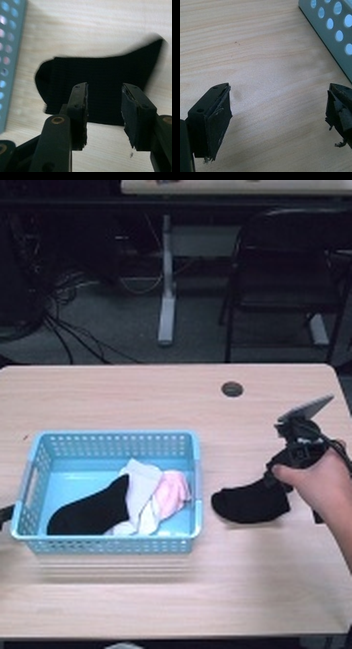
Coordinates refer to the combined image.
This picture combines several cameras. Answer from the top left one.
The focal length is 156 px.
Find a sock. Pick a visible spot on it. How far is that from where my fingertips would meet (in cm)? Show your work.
Where the fingertips would meet: pixel (103, 98), depth ≈ 11.2 cm
Sock: pixel (101, 72), depth ≈ 18.9 cm
Forward = object depth − fingertip depth = 18.9 − 11.2 = 7.7 cm
Right of the fingertips ≈ 0.4 cm
Down from the fingertips ≈ -2.6 cm
Straight-line distance = √(forward² + right² + down²) = √(7.7² + 0.4² + (-2.6)²) = 8.1 cm
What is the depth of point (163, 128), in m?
0.066
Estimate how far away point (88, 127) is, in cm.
19.8
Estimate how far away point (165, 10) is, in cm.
17.5
